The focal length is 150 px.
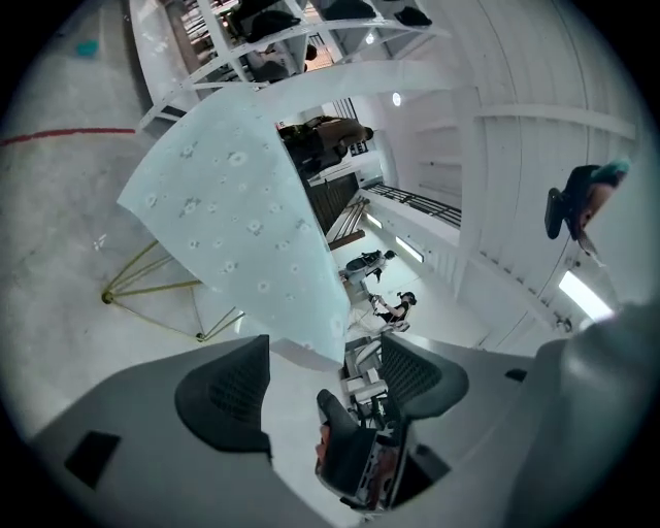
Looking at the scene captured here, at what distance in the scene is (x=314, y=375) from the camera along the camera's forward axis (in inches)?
57.55

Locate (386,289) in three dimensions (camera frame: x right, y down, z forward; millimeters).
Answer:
(1380, 676, 3661)

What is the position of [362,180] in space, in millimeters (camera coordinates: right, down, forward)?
(1741, -4252, 7655)

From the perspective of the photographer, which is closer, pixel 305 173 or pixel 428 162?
pixel 305 173

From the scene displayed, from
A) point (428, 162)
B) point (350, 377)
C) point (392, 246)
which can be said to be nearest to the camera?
point (350, 377)

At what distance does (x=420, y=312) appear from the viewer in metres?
2.89

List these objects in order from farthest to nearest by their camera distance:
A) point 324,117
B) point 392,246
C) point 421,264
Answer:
point 392,246 > point 421,264 > point 324,117

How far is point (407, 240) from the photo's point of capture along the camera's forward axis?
4204mm

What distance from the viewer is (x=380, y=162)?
22.777 ft

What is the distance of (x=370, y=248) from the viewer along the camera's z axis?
506.4 centimetres

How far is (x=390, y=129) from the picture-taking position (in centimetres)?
548.0

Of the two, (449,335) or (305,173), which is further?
(449,335)

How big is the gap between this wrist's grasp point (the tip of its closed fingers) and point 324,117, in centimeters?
272.4

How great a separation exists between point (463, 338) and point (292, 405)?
3.00 meters

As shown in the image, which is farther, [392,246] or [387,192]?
[387,192]

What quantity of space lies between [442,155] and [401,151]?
1.95 m

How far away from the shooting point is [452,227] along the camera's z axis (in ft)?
8.29

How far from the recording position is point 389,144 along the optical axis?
6095mm

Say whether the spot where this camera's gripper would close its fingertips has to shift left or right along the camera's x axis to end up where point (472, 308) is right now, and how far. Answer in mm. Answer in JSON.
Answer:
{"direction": "right", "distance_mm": 2834}

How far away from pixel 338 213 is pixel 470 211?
3.74 m

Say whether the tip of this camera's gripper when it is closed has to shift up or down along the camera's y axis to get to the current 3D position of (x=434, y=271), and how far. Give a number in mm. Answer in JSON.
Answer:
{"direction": "down", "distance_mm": 199}

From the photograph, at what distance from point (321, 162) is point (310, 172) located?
198 millimetres

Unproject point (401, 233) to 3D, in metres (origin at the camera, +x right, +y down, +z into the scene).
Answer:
(2.153, -0.835, 4.404)

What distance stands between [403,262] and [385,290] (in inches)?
41.26

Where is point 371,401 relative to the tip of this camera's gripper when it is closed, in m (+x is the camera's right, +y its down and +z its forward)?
(0.655, 2.148, 1.823)

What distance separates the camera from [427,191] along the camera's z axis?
647.2cm

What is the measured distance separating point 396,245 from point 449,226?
6.892ft
